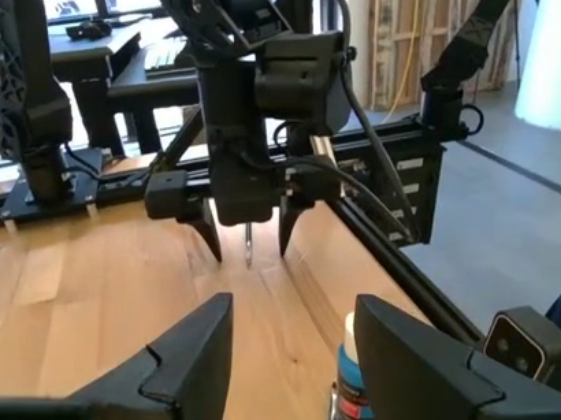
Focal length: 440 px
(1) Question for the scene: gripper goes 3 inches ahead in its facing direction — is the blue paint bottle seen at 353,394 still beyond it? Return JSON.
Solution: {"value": true}
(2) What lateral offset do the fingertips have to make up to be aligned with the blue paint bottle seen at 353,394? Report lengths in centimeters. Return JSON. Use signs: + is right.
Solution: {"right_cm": 5.0}
